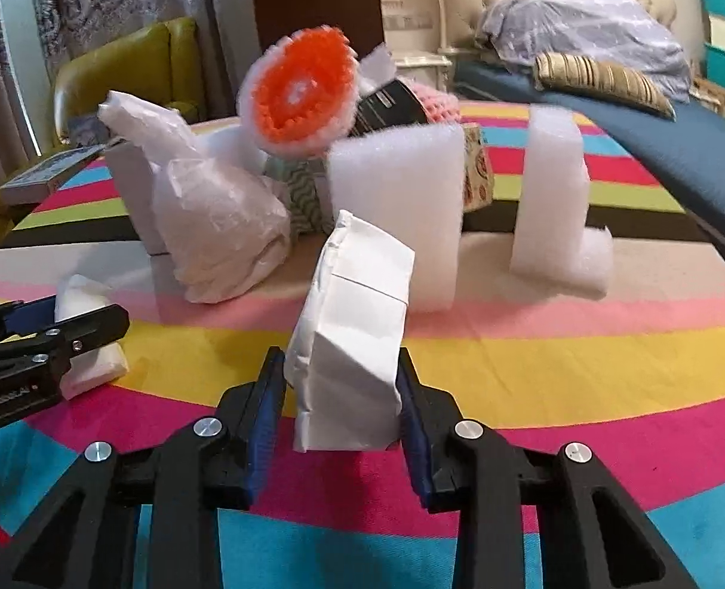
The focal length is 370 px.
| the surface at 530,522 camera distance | 10 cm |
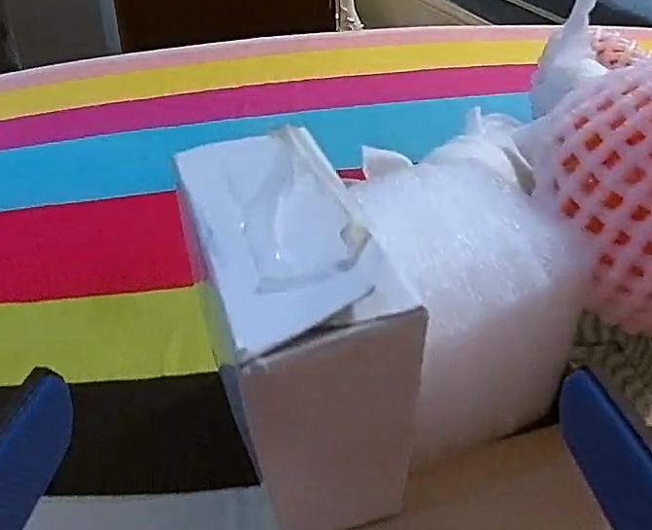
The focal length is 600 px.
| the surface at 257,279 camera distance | 11 cm |
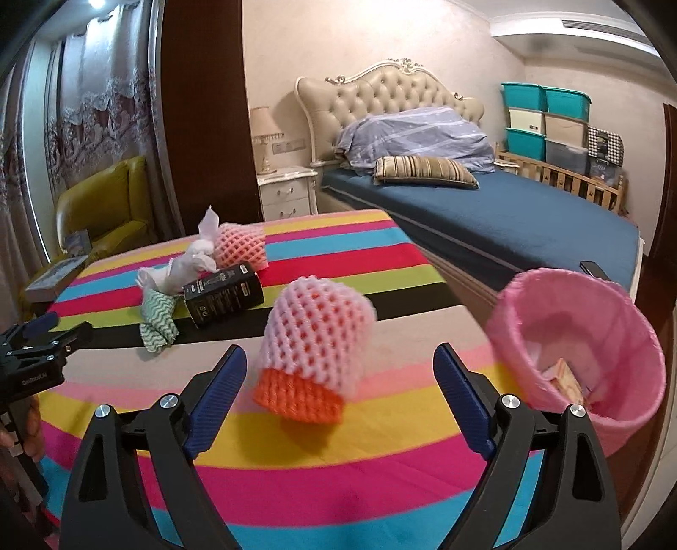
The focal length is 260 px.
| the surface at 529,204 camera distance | 102 cm |
